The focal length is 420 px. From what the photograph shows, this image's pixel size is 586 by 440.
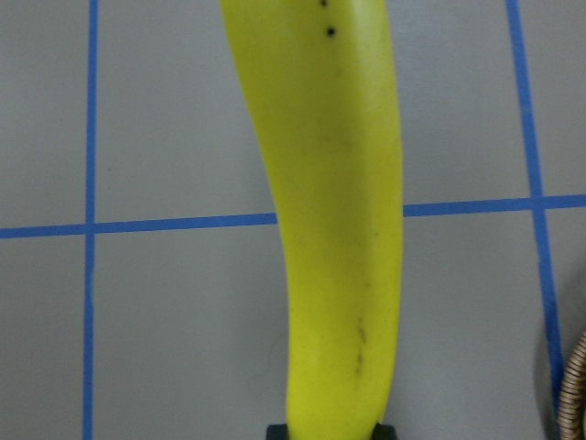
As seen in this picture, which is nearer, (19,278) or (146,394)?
(146,394)

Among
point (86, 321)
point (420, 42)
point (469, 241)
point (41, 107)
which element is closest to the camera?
point (469, 241)

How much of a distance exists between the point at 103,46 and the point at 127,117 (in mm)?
83

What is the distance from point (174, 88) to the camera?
1.352 feet

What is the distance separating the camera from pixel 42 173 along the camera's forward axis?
1.404 ft

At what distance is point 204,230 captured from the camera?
15.44 inches

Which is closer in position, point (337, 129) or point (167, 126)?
point (337, 129)

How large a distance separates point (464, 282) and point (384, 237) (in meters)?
0.266

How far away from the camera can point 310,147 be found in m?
0.104

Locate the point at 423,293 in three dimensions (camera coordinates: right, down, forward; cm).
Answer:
(10.9, 6.3, 35.4)

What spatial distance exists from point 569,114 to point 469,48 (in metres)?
0.100

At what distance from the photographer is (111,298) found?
1.316 ft

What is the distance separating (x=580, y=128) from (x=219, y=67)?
321mm

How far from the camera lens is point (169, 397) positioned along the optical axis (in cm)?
38.2

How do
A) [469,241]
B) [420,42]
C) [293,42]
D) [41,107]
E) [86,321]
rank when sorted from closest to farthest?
[293,42]
[469,241]
[420,42]
[86,321]
[41,107]

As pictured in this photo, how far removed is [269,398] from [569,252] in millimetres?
275

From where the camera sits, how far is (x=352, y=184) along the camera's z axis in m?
0.107

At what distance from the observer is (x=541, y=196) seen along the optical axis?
345 mm

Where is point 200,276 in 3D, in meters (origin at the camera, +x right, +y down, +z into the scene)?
(-0.085, 0.053, 0.388)

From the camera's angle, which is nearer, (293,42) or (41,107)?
(293,42)

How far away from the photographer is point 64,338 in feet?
1.330

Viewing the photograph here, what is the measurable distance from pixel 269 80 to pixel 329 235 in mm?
42

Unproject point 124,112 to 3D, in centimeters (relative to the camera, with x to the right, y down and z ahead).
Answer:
(-16.8, -10.5, 41.9)
